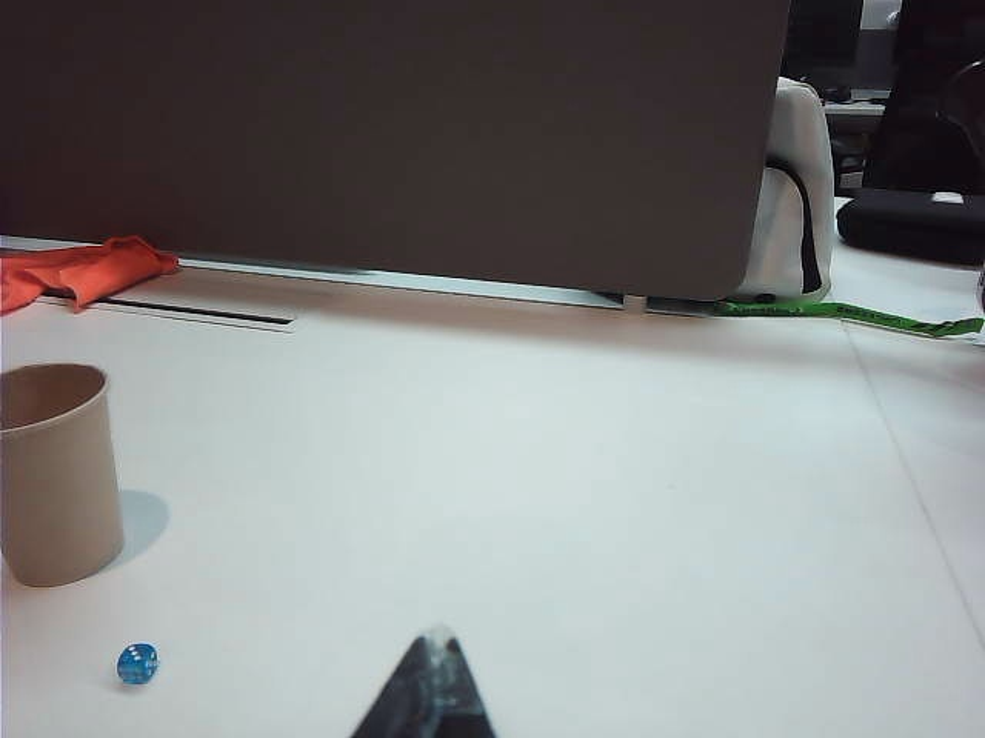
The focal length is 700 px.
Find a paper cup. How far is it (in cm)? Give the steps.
Pixel: (59, 492)
Edges: (61, 365), (61, 583)
Apparent size = 583 - 365 = 218 px
Physical size ≈ 11.1 cm
Distance = focal length × physical size / apparent size = 700 × 11.1 / 218 = 35.6 cm
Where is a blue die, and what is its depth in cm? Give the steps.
Pixel: (139, 660)
Edges: (137, 643), (137, 683)
Apparent size = 683 - 643 = 40 px
Physical size ≈ 1.6 cm
Distance = focal length × physical size / apparent size = 700 × 1.6 / 40 = 28.0 cm
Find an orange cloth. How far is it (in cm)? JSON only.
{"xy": [90, 272], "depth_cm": 74.1}
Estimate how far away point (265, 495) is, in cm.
42.1
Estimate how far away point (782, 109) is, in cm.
67.8
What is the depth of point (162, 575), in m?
0.357
